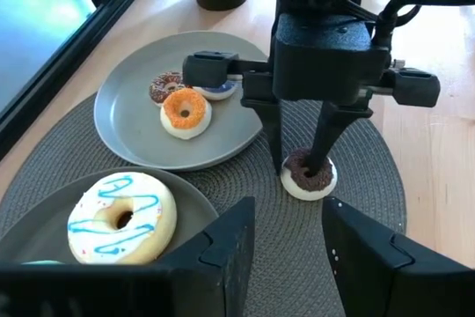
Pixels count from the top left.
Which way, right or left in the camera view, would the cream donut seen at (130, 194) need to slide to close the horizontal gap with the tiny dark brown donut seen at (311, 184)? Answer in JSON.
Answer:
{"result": "right"}
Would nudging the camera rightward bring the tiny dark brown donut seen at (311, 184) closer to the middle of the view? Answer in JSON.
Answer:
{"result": "yes"}
